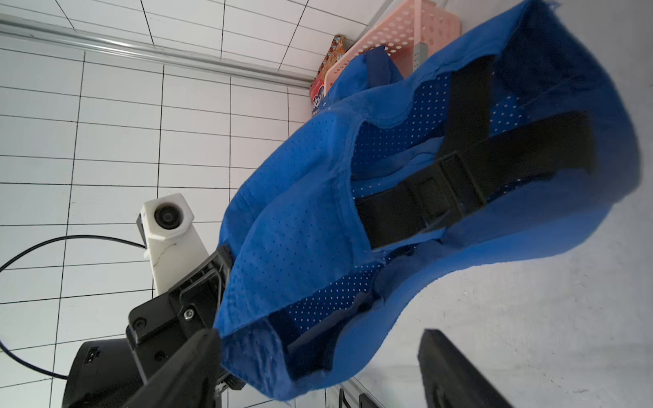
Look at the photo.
The spot at pixel (540, 321) sits 28.8 centimeters from the camera.
Checking the spot at pixel (418, 383) against the spot at pixel (198, 126), the one with less depth is the spot at pixel (418, 383).
The spot at pixel (123, 98) has a depth from the camera of 64.4 centimeters.
In this image, the depth of the spot at pixel (167, 158) is roughly 66.8 centimeters.
